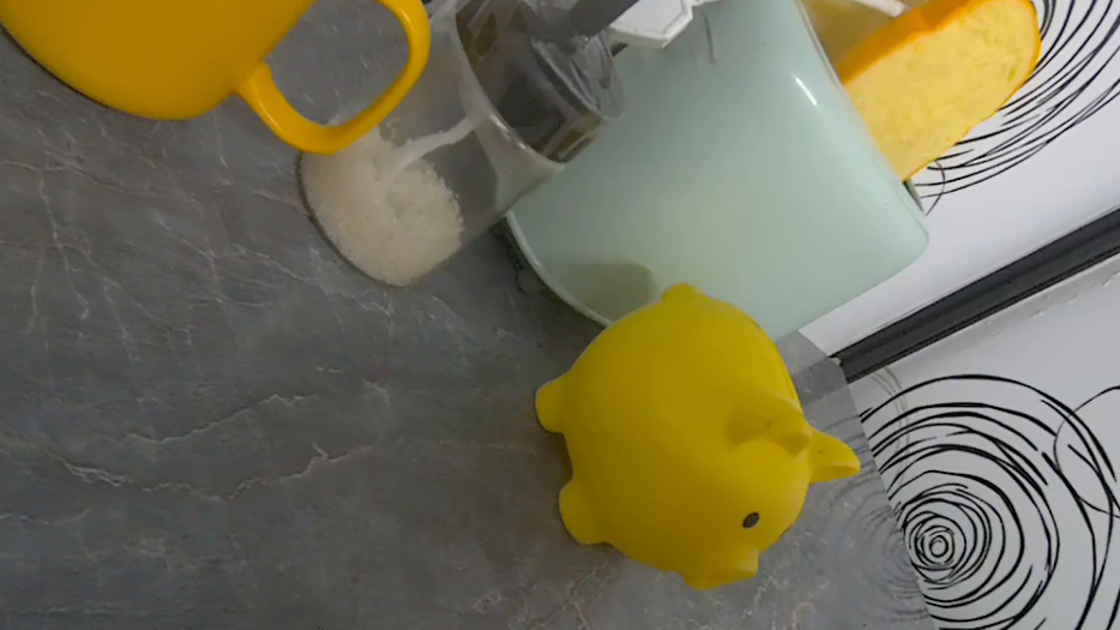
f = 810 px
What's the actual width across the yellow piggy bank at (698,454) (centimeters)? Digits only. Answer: 11.1
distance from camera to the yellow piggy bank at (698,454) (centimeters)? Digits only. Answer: 31.3
